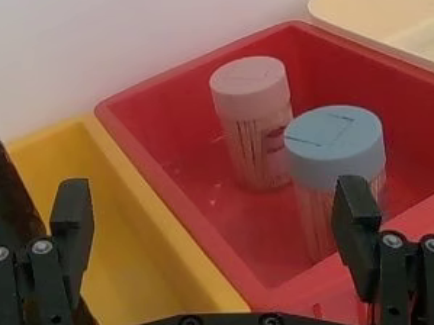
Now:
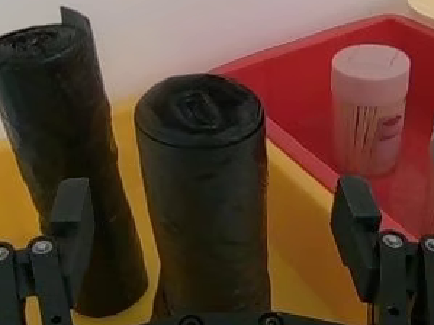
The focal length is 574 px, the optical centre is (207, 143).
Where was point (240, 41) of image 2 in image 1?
[139, 68]
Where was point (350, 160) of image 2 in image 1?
[246, 176]
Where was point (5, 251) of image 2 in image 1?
on the gripper
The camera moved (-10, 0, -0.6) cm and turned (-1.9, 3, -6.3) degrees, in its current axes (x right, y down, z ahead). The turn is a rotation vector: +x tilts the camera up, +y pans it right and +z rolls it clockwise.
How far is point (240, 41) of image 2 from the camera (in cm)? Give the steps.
Match in image 1: (139, 68)
Lens distortion: small
Corrected for the turn = (139, 68) rotated by (1.9, -3, 6.3) degrees = (118, 39)
Parallax in x = 118 − 240 = -122 px
Pixels from centre = 118 − 207 = -89 px
Depth = (focal length × move right − pixels from centre × move ahead) ÷ parallax = (574 × (-10) − (-89) × (-0.6)) ÷ (-122) = (-5740 − 53.4) ÷ (-122) = -5793.4 ÷ (-122) = 47.5 cm
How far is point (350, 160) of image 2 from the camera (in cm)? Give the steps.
Match in image 1: (246, 176)
Lens distortion: small
Corrected for the turn = (246, 176) rotated by (1.9, -3, 6.3) degrees = (213, 159)
Parallax in x = 213 − 350 = -137 px
Pixels from centre = 213 − 207 = 6 px
Depth = (focal length × move right − pixels from centre × move ahead) ÷ parallax = (574 × (-10) − 6 × (-0.6)) ÷ (-137) = (-5740 − (-3.6)) ÷ (-137) = -5736.4 ÷ (-137) = 41.9 cm
